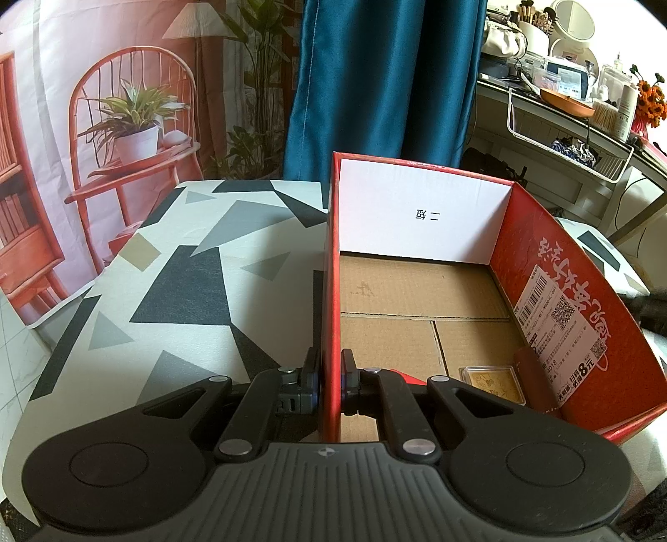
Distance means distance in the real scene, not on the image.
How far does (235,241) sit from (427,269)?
0.819 feet

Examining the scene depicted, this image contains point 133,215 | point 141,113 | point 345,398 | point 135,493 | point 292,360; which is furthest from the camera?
point 133,215

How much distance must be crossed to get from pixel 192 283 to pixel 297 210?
8.25 inches

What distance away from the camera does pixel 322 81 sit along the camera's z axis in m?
0.440

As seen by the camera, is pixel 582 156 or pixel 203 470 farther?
pixel 582 156

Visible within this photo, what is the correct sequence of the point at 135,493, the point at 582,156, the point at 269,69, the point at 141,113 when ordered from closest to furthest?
the point at 135,493, the point at 582,156, the point at 141,113, the point at 269,69

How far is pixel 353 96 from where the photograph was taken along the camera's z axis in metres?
0.467

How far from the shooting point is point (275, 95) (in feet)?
3.463

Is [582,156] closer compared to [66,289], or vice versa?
[582,156]

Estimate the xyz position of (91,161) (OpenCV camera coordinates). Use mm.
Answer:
(-620, -317, 603)

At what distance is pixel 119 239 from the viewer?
78.5 centimetres

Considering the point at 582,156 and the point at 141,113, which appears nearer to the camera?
the point at 582,156

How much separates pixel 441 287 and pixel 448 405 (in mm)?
297

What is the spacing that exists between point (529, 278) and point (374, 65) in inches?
15.80

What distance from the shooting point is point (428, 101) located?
1.658 ft

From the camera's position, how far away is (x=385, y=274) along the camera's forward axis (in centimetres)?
36.0

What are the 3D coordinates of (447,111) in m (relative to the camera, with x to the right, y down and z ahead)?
(0.234, -0.330, 0.509)

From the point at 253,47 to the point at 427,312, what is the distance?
1.072 metres

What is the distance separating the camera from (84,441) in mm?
48

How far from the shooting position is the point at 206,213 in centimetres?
45.4

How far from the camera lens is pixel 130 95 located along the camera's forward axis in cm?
60.4

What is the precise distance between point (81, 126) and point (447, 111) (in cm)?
85.3

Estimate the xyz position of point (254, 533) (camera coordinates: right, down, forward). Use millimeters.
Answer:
(-12, 40, 36)
